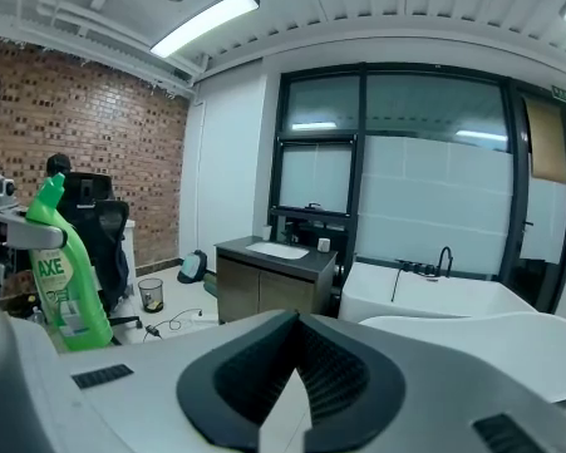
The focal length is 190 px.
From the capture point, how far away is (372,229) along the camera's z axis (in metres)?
1.704

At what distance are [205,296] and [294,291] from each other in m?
1.274

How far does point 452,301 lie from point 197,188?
2.908 meters

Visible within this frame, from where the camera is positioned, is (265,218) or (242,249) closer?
(242,249)

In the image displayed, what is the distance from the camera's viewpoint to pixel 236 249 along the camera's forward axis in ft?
4.190

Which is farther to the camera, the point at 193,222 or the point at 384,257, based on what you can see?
the point at 193,222

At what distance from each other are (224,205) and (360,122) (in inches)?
64.96

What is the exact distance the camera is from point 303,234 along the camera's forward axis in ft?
6.667

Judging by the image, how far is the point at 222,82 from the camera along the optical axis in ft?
6.389

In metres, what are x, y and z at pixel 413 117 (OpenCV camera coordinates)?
(1.210, -1.030, 1.396)

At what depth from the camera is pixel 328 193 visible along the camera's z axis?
6.051ft

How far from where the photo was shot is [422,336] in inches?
31.58

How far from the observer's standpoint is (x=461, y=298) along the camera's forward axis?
1.162 metres

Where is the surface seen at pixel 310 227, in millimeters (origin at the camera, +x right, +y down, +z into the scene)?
(286, 14, 1968)

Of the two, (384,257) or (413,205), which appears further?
(384,257)

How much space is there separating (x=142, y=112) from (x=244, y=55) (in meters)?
1.324

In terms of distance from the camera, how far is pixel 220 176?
6.748 ft

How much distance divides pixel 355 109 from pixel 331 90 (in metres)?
0.363

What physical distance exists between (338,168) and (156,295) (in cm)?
210.7

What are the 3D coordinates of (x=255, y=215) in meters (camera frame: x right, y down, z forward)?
(-0.279, -0.113, 1.916)

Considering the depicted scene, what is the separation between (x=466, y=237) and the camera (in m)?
1.290
